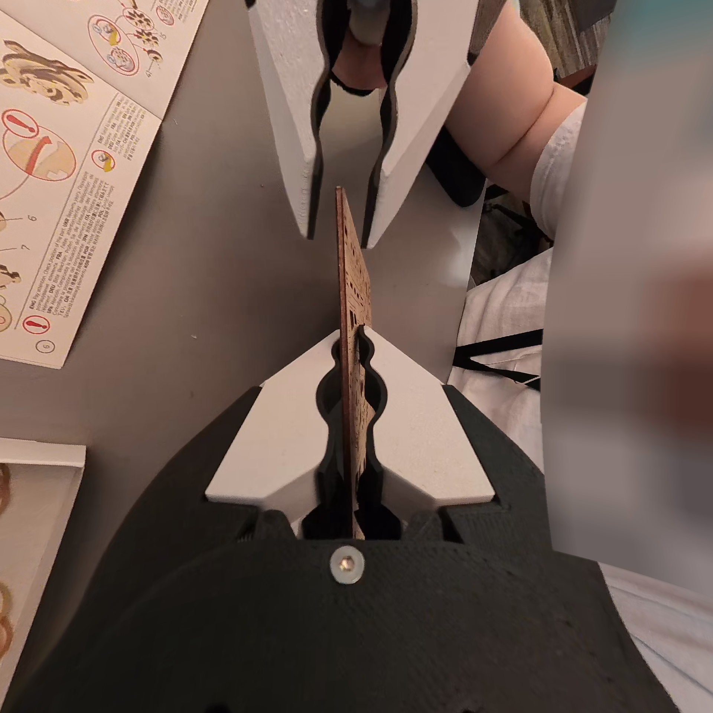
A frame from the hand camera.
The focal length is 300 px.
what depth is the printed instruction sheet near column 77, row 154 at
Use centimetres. Approximately 13.9 cm
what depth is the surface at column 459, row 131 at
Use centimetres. Approximately 32.4 cm
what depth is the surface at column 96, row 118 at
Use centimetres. Approximately 14.4 cm
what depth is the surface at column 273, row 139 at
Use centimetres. Approximately 21.8 cm
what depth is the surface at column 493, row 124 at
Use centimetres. Approximately 31.0 cm
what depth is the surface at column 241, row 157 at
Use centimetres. Approximately 20.4 cm
